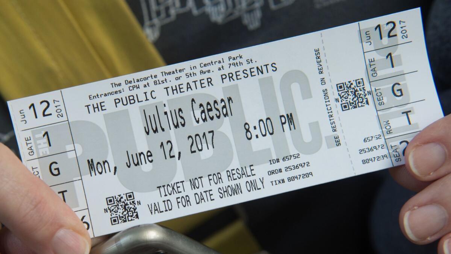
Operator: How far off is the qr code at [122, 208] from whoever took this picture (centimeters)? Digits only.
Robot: 13.0
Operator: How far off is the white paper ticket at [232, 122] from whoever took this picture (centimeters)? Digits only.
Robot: 13.3
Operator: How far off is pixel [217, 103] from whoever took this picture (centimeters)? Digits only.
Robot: 13.3
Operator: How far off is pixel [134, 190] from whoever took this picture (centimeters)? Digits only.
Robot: 13.1
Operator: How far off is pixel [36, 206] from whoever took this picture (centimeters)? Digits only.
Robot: 11.2
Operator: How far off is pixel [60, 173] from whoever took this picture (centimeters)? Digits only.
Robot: 13.0
